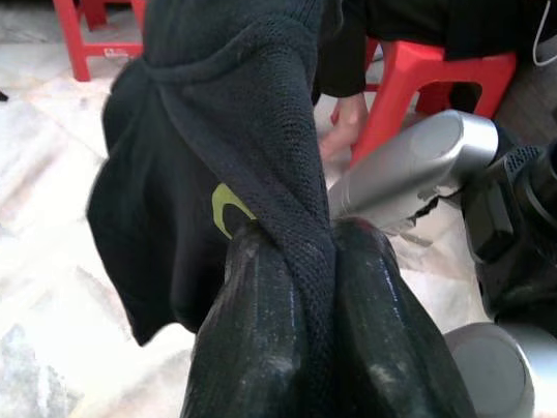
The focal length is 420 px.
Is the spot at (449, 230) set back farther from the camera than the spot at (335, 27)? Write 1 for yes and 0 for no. 1
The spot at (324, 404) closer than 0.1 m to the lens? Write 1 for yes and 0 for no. 1
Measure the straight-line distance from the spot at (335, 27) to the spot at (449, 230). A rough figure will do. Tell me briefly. Just about 1.13 m.
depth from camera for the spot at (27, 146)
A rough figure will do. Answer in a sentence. It's about 1.23 m away.
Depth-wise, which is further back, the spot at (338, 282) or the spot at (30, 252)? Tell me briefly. Looks like the spot at (30, 252).
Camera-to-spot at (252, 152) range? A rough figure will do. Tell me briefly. About 0.09 m from the camera.
